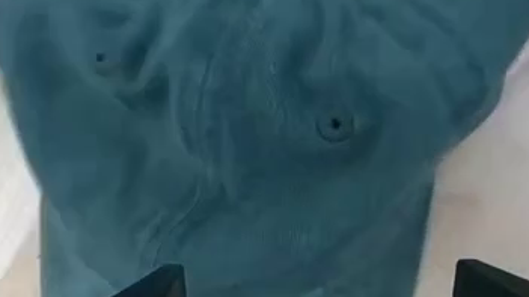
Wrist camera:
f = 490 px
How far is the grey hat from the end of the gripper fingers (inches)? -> 2.7
